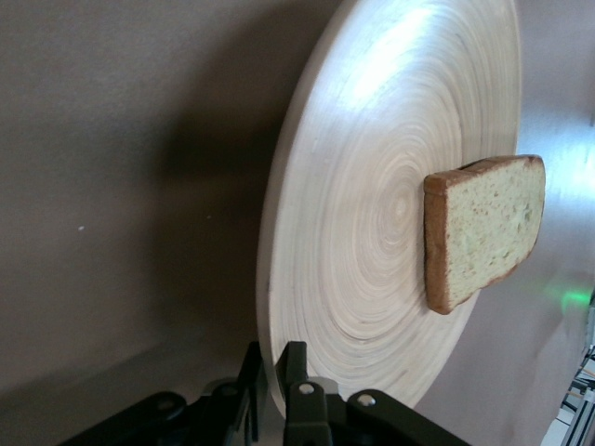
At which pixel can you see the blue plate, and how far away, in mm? can't see any blue plate
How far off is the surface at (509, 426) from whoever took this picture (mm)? ~616 millimeters
